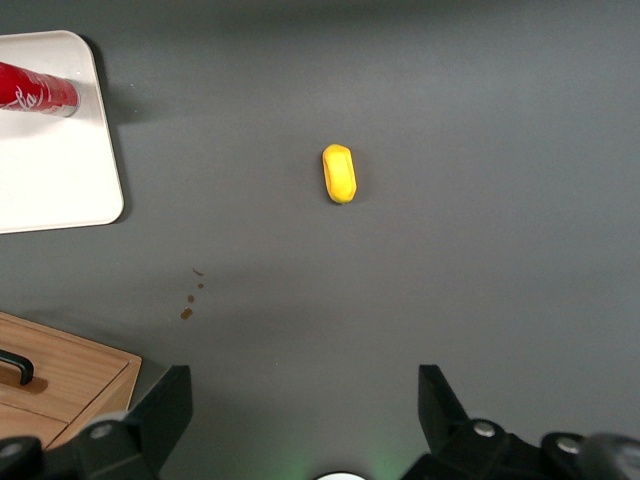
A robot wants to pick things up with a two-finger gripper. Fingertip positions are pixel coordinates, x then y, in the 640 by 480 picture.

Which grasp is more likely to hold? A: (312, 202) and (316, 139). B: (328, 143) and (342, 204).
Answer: B

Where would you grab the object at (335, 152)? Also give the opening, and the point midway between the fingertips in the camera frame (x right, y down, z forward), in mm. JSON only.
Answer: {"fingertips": [[318, 177], [359, 169]], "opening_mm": 61, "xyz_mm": [20, -96, 556]}

